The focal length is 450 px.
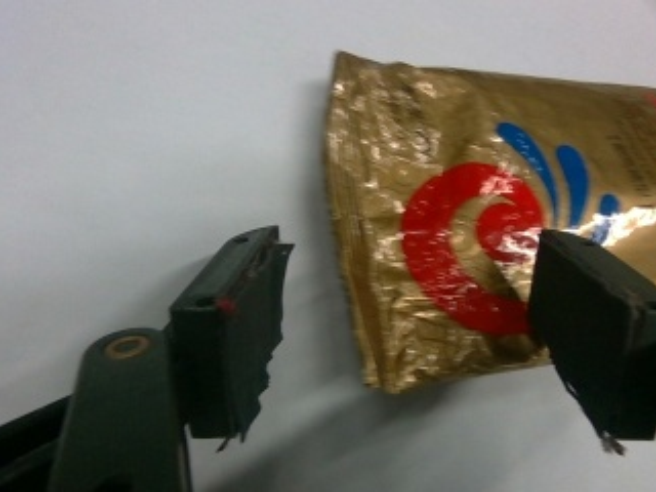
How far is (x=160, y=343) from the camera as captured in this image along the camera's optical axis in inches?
2.53

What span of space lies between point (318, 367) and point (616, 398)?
0.198 feet

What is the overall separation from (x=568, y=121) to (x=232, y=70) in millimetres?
99

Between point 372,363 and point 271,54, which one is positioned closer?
point 372,363

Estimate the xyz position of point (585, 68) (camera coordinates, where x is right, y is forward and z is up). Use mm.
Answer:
(105, 172, 72)

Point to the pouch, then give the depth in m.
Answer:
(566,206), 0.103 m

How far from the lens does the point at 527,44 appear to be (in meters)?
0.171

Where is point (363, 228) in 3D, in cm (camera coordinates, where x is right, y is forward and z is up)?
(0.8, 9.7, 0.4)

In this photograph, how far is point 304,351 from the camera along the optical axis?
10.3cm

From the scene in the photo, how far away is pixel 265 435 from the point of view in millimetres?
95

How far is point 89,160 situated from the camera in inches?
4.51

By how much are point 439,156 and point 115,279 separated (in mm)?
80

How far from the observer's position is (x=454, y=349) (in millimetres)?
91

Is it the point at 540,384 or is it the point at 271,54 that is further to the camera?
the point at 271,54

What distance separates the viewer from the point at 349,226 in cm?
9.9

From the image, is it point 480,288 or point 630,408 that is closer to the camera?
point 630,408

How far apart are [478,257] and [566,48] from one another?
13.3 centimetres

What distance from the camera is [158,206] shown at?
4.44 inches
